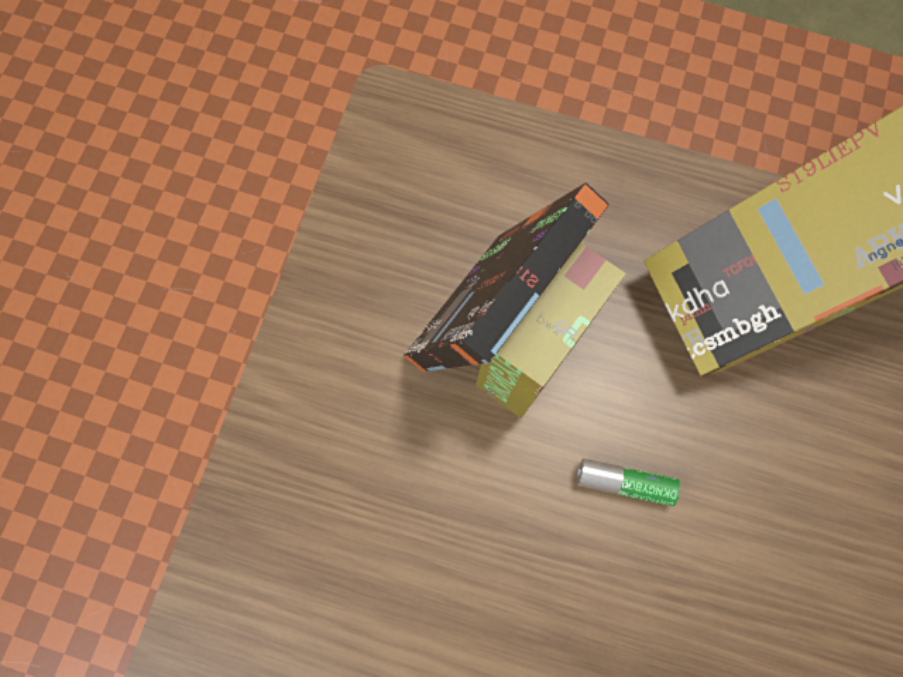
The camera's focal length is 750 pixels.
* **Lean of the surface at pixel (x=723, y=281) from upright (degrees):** 47
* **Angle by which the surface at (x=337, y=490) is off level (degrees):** 0
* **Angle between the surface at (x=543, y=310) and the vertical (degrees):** 90
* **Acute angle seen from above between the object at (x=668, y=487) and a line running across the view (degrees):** 12
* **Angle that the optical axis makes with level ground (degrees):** 74
